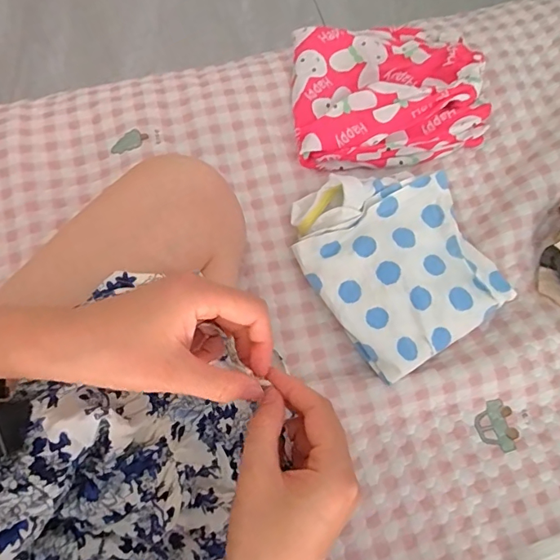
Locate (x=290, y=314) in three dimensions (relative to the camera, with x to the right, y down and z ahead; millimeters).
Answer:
(10, 35, 480)

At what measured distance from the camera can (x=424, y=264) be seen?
0.467m

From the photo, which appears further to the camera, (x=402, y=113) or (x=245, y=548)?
(x=402, y=113)

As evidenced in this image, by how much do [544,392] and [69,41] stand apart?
4.021 ft

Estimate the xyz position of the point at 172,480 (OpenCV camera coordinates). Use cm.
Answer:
(-7.8, 14.6, 34.9)

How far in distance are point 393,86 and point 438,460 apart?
0.375m

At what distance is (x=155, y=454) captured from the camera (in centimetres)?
34.7

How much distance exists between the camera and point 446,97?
490mm

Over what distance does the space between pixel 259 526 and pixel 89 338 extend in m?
0.133

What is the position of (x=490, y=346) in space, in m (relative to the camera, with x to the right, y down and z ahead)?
(0.203, 0.064, 0.462)

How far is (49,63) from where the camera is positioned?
1143 millimetres

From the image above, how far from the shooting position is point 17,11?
46.95 inches

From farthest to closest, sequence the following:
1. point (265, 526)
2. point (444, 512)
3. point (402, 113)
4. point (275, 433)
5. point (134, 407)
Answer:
1. point (402, 113)
2. point (444, 512)
3. point (134, 407)
4. point (275, 433)
5. point (265, 526)

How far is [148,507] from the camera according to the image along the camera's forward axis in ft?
1.128

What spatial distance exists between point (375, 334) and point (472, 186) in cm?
21.3

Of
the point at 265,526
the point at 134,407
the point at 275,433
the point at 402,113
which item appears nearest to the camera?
the point at 265,526

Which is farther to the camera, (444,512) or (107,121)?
(107,121)

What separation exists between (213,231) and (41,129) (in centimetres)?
27.1

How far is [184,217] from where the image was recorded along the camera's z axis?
0.392 meters

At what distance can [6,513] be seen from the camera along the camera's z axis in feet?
0.923

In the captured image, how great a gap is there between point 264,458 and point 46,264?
0.764 feet

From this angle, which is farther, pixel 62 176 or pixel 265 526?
pixel 62 176

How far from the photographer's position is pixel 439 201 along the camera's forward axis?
1.570 feet
